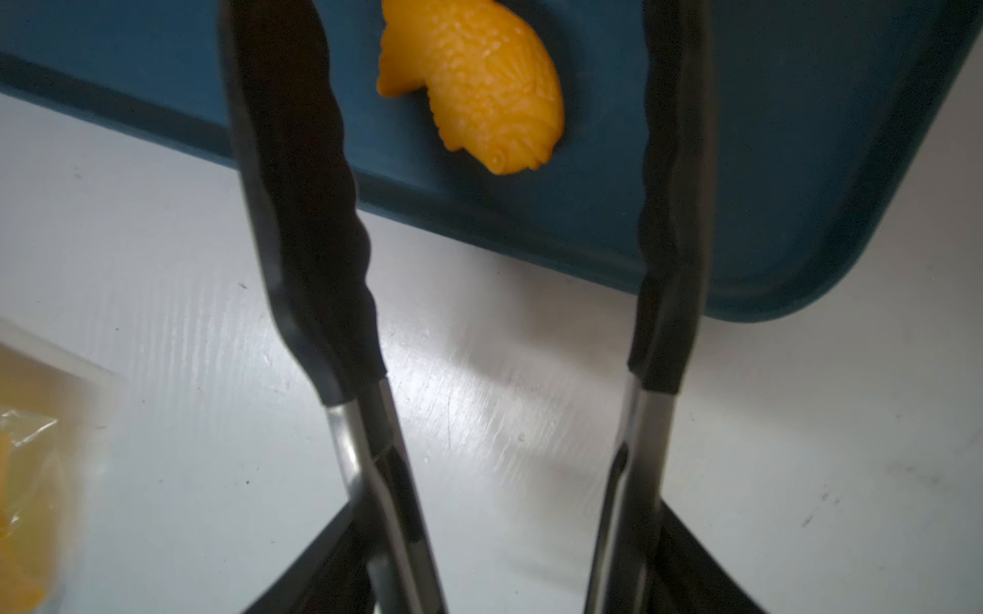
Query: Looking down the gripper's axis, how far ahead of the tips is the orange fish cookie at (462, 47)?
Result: ~48 millimetres
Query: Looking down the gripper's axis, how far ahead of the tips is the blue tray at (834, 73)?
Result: ~67 millimetres
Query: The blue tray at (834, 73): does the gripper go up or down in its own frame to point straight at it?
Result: Up
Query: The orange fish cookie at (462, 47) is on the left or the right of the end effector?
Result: Left
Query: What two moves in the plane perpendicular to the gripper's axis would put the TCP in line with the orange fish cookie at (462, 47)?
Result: Left: 11 millimetres and up: 104 millimetres
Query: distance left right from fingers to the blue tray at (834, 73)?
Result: Right: 107 millimetres
